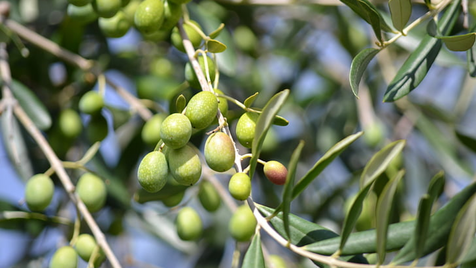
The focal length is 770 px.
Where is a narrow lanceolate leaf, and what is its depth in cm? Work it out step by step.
Location: (290, 185)
Edges: (287, 237), (301, 140)
Apparent size = sqrt((301 - 287)^2 + (237 - 140)^2) = 98 px
Real size: about 4.4 cm
Distance from the camera = focal length * real size / apparent size = 770 * 4.4 / 98 = 34.6 cm
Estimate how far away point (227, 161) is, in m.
0.361
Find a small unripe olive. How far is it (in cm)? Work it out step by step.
Location: (184, 165)
Edges: (176, 148), (193, 184)
Apparent size = sqrt((193 - 176)^2 + (184 - 148)^2) = 40 px
Real size: about 1.9 cm
Distance from the camera = focal length * real size / apparent size = 770 * 1.9 / 40 = 36.6 cm
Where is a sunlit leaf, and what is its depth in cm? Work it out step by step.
Location: (385, 214)
Edges: (378, 263), (399, 171)
Apparent size = sqrt((399 - 378)^2 + (263 - 171)^2) = 94 px
Real size: about 4.1 cm
Distance from the camera = focal length * real size / apparent size = 770 * 4.1 / 94 = 33.6 cm
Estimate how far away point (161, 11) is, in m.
0.431
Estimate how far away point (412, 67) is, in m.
0.416
